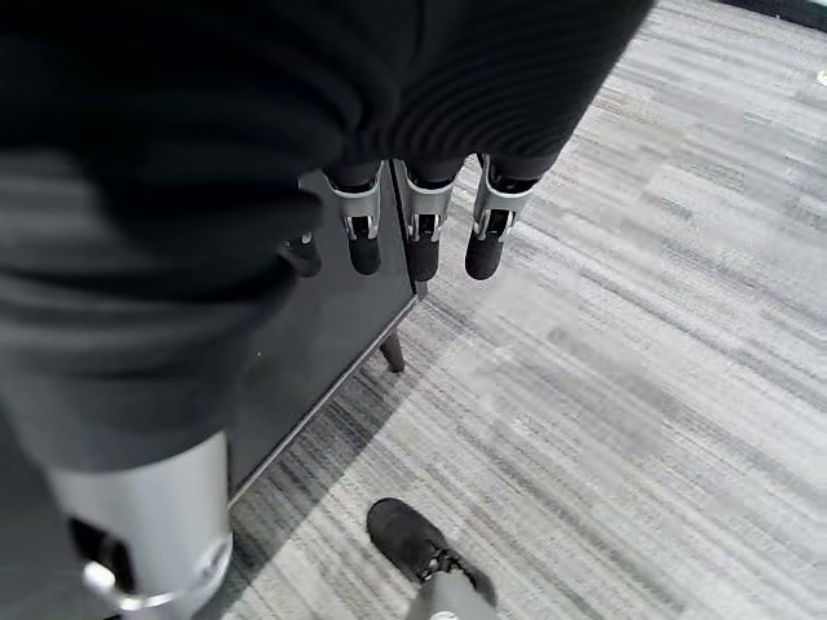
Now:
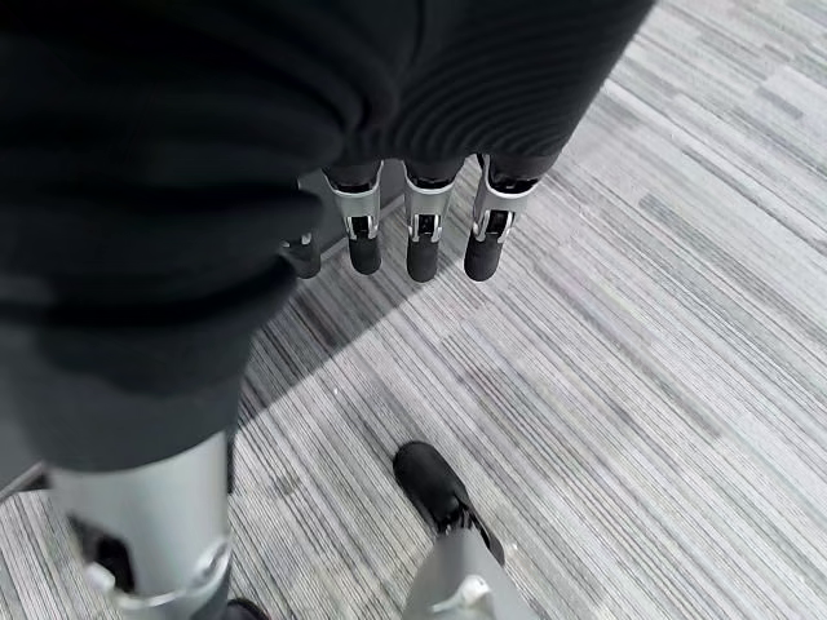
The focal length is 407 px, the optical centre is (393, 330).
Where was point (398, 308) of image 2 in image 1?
[323, 499]
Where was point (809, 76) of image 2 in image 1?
[696, 166]
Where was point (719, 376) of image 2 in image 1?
[667, 529]
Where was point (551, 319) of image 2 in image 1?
[483, 488]
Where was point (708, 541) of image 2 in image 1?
out of view
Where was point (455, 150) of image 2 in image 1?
on the gripper
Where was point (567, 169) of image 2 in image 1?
[473, 310]
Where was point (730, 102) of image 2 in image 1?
[620, 211]
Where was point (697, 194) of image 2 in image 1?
[604, 318]
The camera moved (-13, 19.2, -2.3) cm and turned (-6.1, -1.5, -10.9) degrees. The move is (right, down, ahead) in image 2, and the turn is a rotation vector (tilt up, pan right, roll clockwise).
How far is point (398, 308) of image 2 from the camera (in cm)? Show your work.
Same point in image 1: (323, 499)
Lens distortion: small
With the camera's turn undone = (323, 499) rotated by (6.1, 1.5, 10.9) degrees = (311, 435)
Shift in y = 435 - 308 = 127 px
Pixels from centre = 435 - 330 = 105 px
Depth = (focal length × move down - pixels from centre × move ahead) / shift = (407 × 19.2 - 105 × (-2.3)) / 127 = (7814.4 - (-241.5)) / 127 = 8055.9 / 127 = 63.4 cm
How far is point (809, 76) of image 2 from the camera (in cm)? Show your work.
Same point in image 1: (696, 166)
Lens distortion: too large to triangulate
Estimated depth ≈ 69.0 cm
